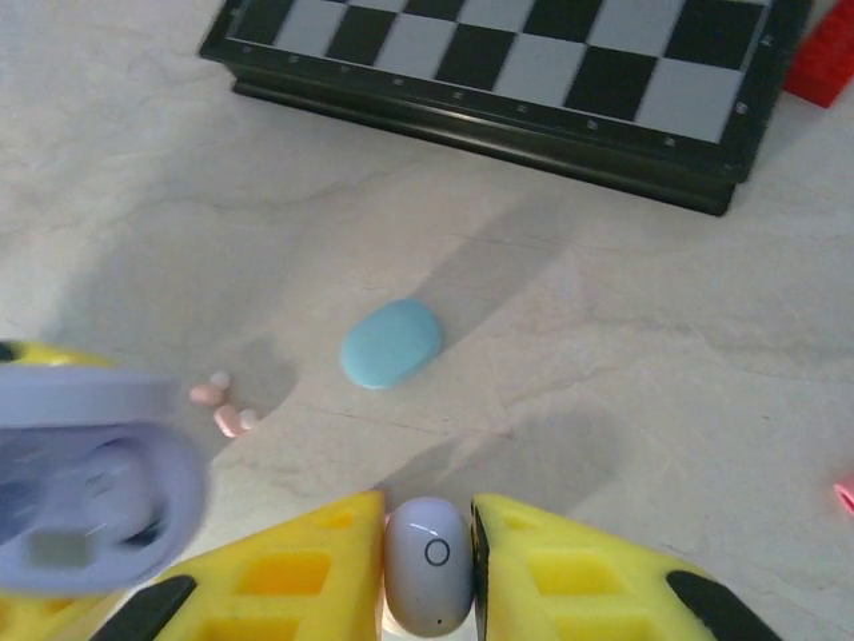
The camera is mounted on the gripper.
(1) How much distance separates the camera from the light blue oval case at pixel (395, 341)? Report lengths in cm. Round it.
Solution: roughly 29 centimetres
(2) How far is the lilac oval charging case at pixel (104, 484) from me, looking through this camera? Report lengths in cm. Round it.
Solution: roughly 11 centimetres
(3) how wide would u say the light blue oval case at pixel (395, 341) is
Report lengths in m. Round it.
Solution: roughly 0.04 metres
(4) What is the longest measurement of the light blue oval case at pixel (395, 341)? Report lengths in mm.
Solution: roughly 59 millimetres
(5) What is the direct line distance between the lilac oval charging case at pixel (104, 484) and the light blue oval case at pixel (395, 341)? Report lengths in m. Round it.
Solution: roughly 0.19 metres
